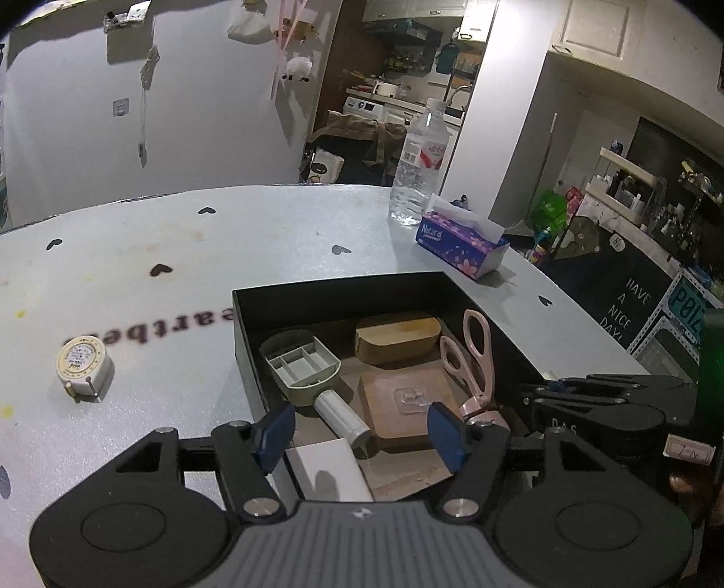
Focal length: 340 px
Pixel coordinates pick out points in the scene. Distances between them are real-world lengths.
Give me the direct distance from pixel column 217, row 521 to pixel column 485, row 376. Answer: 243 mm.
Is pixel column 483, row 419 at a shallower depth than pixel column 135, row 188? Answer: Yes.
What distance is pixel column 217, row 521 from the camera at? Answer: 53 mm.
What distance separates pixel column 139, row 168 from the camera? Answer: 843 mm.
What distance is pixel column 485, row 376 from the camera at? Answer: 260 mm.
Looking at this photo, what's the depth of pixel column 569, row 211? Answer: 1443 mm.
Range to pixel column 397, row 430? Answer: 234 mm.
